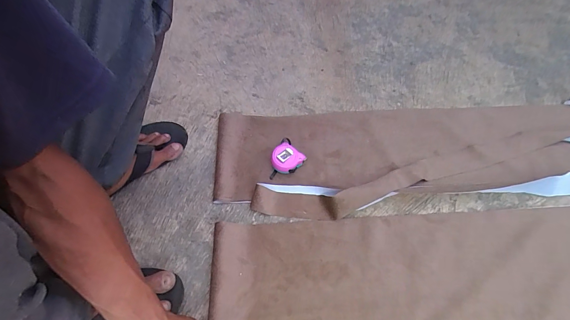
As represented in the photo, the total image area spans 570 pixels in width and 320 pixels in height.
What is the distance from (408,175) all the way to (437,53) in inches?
15.67

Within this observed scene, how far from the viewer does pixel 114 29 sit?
1.143 ft

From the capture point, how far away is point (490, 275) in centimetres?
52.2

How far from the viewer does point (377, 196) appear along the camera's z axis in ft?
1.82

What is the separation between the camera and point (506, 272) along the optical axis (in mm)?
524

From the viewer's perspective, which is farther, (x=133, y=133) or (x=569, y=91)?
(x=569, y=91)

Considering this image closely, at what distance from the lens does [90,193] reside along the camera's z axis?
334mm

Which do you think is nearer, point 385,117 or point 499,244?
point 499,244

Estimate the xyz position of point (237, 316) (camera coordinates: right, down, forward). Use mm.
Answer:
(-74, 247, 479)

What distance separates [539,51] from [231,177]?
848 millimetres

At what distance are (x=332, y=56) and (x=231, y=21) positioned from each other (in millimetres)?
303

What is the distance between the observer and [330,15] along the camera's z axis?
86.3 centimetres

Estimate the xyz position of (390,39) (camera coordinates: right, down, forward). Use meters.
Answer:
(0.283, -0.326, 0.816)

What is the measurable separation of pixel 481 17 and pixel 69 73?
1.00 meters

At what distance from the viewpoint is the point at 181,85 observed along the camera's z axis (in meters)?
0.73

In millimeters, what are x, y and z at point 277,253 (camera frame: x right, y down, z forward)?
(-14, 168, 540)

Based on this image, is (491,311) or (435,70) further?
(435,70)

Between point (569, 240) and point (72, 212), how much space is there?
2.569ft

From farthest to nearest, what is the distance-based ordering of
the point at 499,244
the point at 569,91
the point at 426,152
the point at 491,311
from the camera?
the point at 569,91 > the point at 426,152 > the point at 499,244 > the point at 491,311

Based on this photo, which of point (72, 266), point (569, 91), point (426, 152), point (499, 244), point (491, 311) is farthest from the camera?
point (569, 91)

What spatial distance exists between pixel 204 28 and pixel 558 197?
0.90m

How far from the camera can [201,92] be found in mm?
728

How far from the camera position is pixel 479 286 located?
51.2cm
